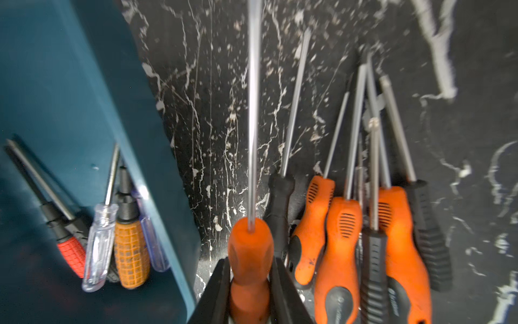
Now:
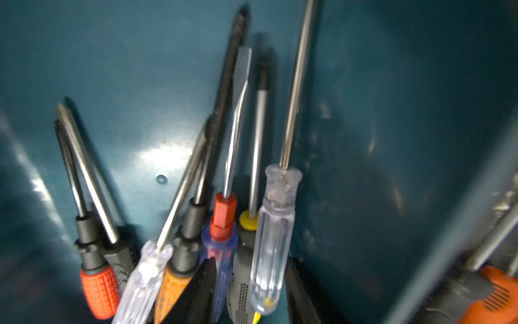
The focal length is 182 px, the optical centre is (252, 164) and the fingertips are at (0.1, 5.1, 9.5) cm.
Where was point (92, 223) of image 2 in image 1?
[51, 207]
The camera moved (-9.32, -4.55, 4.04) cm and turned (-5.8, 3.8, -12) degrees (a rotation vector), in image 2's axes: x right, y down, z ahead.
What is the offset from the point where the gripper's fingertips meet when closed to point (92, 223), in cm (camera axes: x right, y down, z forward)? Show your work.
Same point in image 1: (51, 207)
Lens distortion: small
With the camera's turn undone = (51, 207) rotated by (5.8, -3.8, 12) degrees = (21, 144)
Parallax in y = 144 − 223 = -79 px
Pixels from centre = 144 − 164 = -20 px
Depth = (focal length × move down − pixels from centre × move ahead) ÷ parallax = (182 × (-4.55) − (-20) × 4.04) ÷ (-79) = (-828.1 − (-80.8)) ÷ (-79) = -747.3 ÷ (-79) = 9.5 cm
Right of the camera ≈ -8.3 cm
Down from the camera ≈ 2.9 cm
From the fingertips = (right, down, depth) − fingertips = (-8.3, 2.9, 9.5) − (0.1, 5.1, 9.5) = (-8.4, -2.2, 0.0) cm
Between the fingers? no
